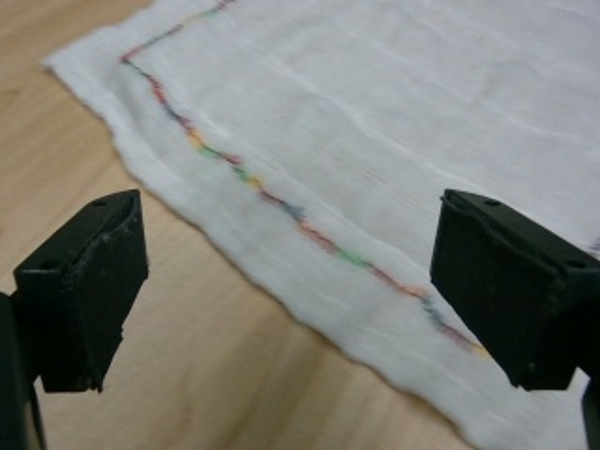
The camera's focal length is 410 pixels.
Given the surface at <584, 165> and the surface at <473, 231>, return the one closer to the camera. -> Of the surface at <584, 165> and the surface at <473, 231>, the camera is closer to the surface at <473, 231>.
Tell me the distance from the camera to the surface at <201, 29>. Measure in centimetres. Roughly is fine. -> Looking through the camera, the surface at <201, 29> is about 22 centimeters away.
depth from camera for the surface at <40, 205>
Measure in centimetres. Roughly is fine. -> The z-distance from the camera to the surface at <40, 205> is 16 centimeters.
